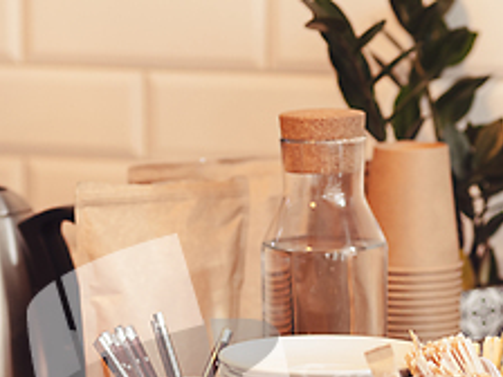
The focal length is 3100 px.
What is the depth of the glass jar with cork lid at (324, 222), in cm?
290.5
